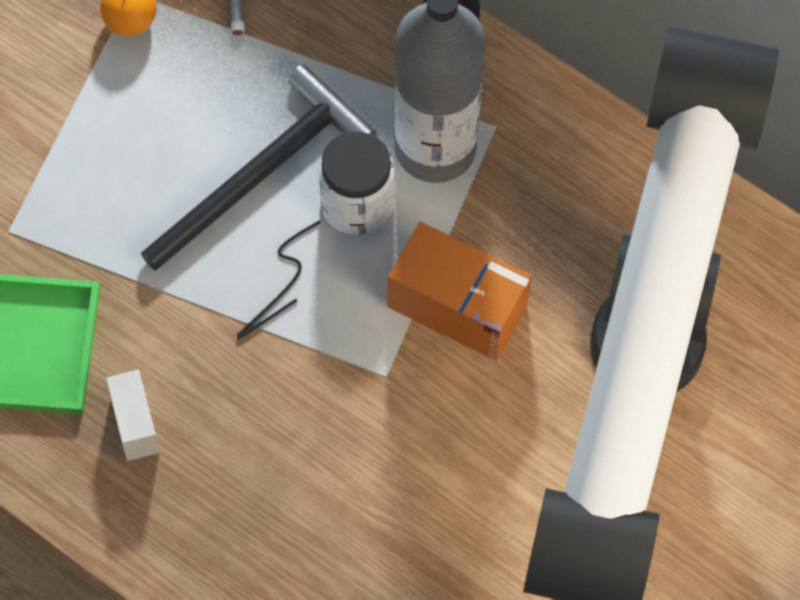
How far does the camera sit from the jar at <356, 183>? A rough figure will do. 8ft, roughly.
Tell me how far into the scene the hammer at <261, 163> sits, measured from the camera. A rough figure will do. It's roughly 9ft from the lens.
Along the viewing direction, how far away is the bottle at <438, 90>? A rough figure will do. The bottle at <438, 90> sits about 8ft away.
